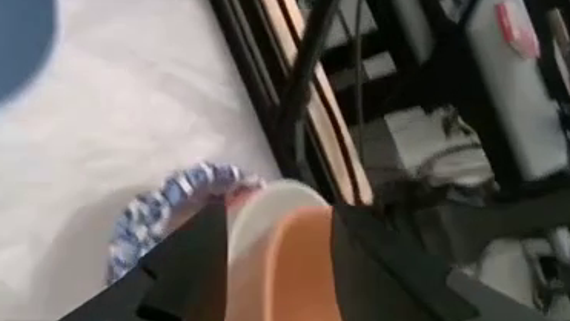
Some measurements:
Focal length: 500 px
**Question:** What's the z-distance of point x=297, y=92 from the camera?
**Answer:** 49.0 centimetres, roughly.

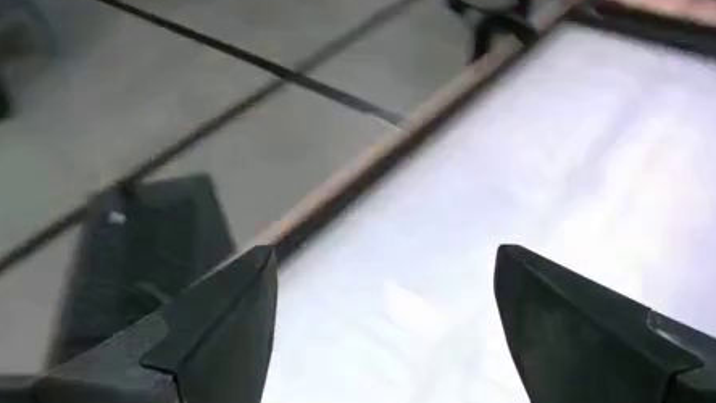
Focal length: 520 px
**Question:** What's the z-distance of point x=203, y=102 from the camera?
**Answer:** 219.0 centimetres, roughly.

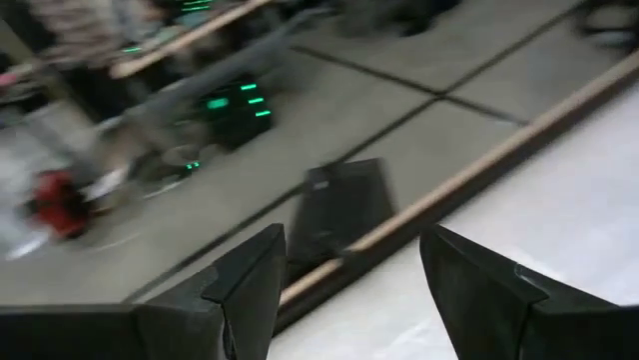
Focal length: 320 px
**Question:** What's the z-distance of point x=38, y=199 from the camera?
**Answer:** 204.9 centimetres, roughly.

